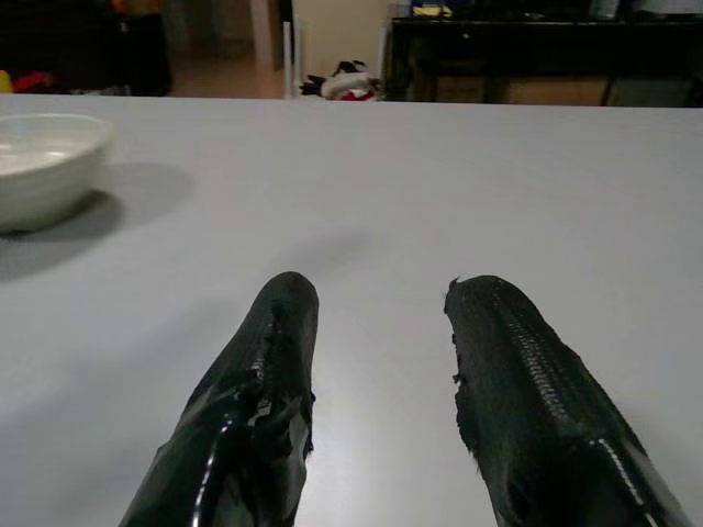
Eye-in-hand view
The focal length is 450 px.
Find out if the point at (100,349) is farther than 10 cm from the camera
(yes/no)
Yes
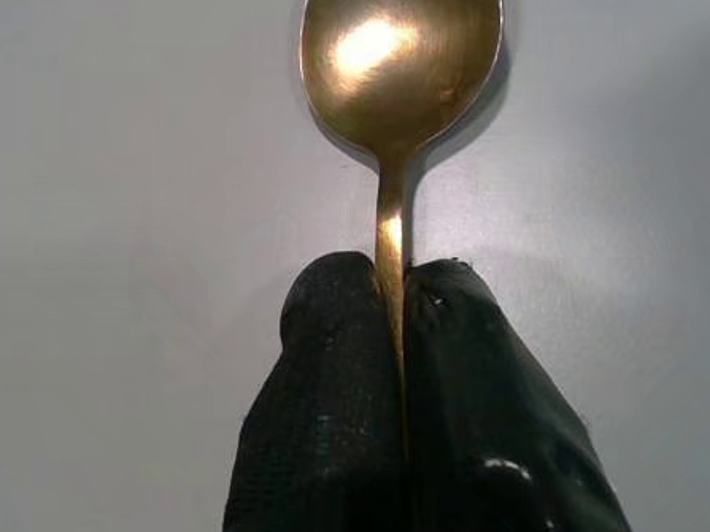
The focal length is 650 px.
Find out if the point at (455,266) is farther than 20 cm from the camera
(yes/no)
No
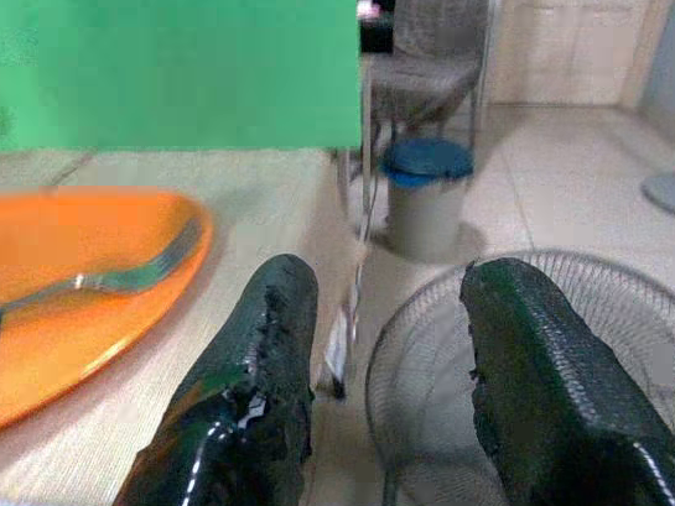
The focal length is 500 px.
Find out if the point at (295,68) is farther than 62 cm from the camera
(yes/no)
No
